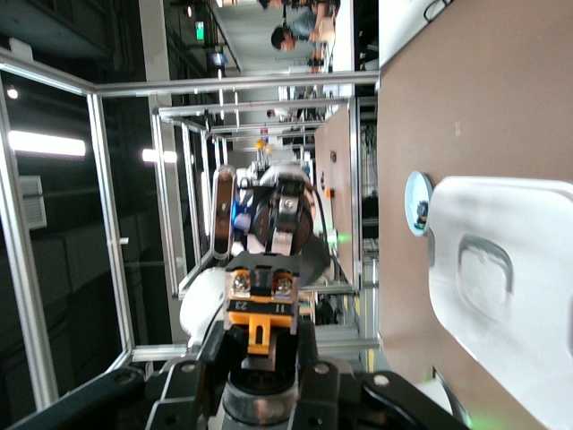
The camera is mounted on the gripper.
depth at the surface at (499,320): 39 cm.
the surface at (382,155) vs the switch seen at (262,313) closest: The switch seen at (262,313).
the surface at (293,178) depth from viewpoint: 42 cm.
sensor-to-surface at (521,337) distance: 35 cm.
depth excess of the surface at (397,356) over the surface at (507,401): 67 cm.
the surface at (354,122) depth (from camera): 210 cm.
